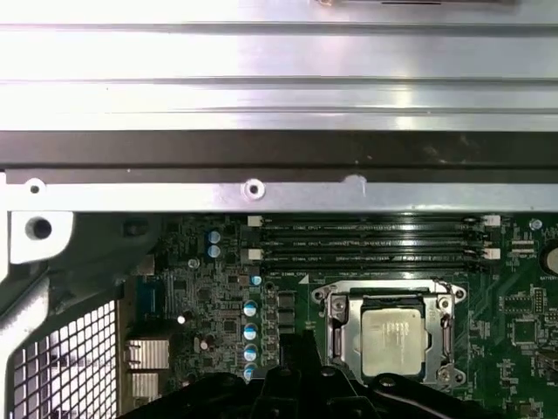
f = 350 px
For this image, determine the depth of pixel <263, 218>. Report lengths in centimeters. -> Depth: 21.7 cm.
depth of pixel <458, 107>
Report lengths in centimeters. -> It's 25.4 cm away.
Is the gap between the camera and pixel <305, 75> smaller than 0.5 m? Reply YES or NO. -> YES
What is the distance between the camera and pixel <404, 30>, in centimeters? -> About 25.0 cm from the camera.
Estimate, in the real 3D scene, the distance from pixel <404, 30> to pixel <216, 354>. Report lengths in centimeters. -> ~26.3 cm
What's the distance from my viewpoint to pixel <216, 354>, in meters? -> About 0.226 m from the camera.
